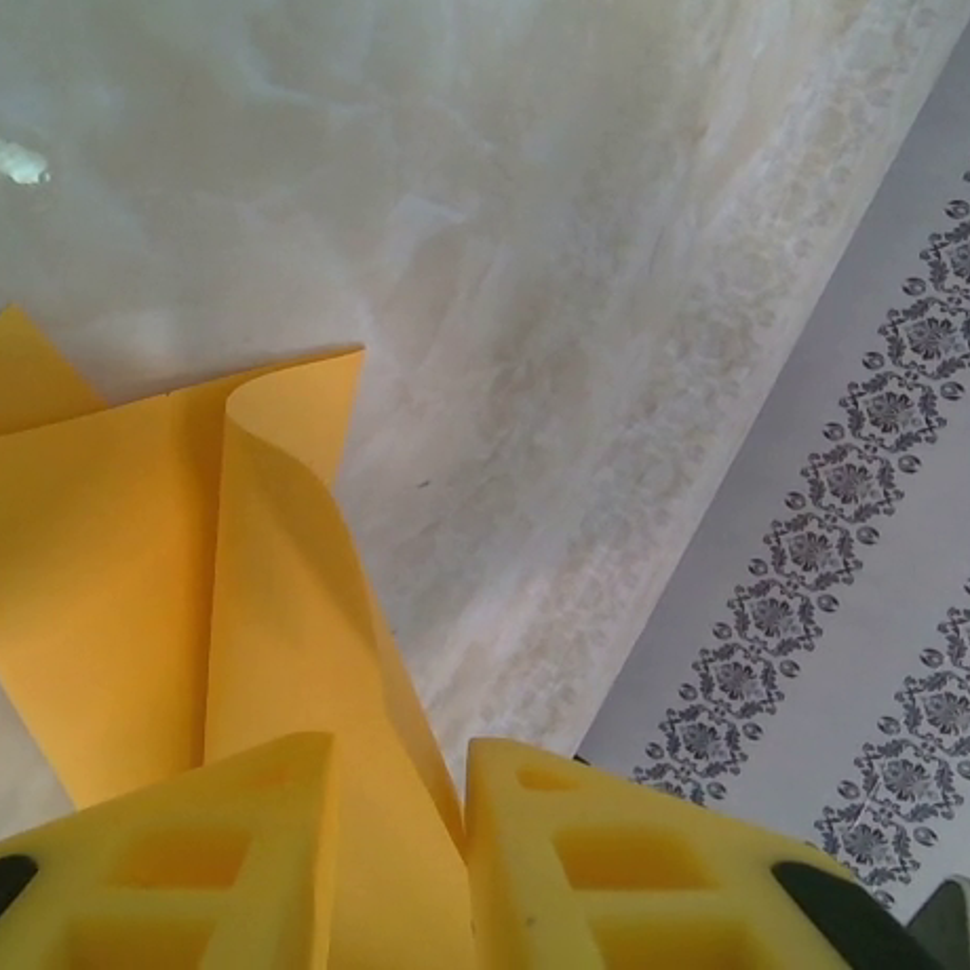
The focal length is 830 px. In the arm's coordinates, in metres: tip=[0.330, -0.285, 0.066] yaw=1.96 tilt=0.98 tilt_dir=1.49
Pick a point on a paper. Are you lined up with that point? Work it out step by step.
Paper: at (146, 559)
Where the gripper would land if lowered vertically: (130, 569)
Gap right in the image ≈ 0.003 m
Gap up in the image ≈ 0.000 m
Image right, in the arm's axes = (cos(yaw), sin(yaw)) = (cos(1.96), sin(1.96)) = (-0.379, 0.925)
Image up, in the arm's axes = (-sin(yaw), cos(yaw)) = (-0.925, -0.379)
Move = gap right × image right + gap up × image up = 0.003 × (-0.379, 0.925) + 0.000 × (-0.925, -0.379) = (-0.001, 0.003) m
New position = tip + move = (0.330, -0.285) + (-0.001, 0.003) = (0.329, -0.282) m
Distance to move = √((-0.001)² + 0.003²) = 0.003 m
Lined up (within 0.02 m)? 0.003 < 0.02, so yes
